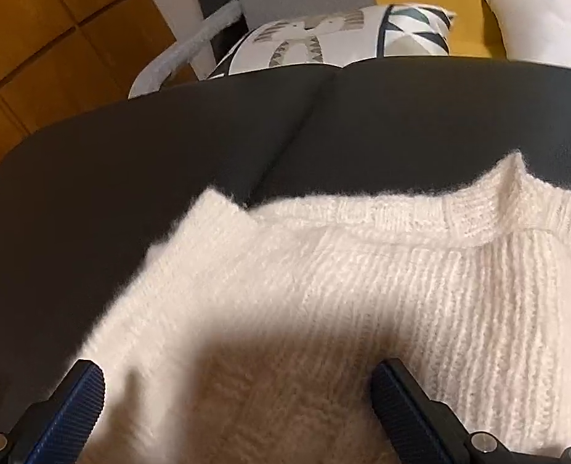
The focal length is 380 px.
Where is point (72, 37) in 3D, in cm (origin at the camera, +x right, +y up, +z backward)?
(-68.0, 67.4, -100.2)

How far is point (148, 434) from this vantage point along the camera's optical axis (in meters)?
0.127

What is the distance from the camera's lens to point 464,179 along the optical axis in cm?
20.9

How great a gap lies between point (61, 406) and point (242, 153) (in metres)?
0.255

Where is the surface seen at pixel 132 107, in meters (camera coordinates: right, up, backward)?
(-0.225, 0.193, -0.521)

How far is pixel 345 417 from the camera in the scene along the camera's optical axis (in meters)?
0.117

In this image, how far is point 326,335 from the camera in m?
0.141

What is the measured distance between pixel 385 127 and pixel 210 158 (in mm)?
148

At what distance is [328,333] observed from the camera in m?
0.142

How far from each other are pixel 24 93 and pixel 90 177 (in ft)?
2.662

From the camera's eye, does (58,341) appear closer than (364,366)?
No

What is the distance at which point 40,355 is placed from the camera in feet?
0.734

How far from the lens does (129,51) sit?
1.225 metres

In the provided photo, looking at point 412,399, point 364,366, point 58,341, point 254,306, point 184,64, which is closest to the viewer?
point 412,399

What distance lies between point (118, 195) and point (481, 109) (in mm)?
327

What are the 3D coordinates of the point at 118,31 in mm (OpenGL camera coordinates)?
(-587, 764, -1169)

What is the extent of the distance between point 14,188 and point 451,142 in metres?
0.644

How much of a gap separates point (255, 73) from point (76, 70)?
96.0cm

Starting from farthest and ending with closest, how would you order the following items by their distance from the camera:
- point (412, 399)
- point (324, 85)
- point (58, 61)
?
point (58, 61), point (324, 85), point (412, 399)

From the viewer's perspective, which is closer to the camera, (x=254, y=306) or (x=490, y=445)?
(x=490, y=445)

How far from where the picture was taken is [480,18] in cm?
67.6

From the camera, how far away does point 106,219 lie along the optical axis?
315 millimetres
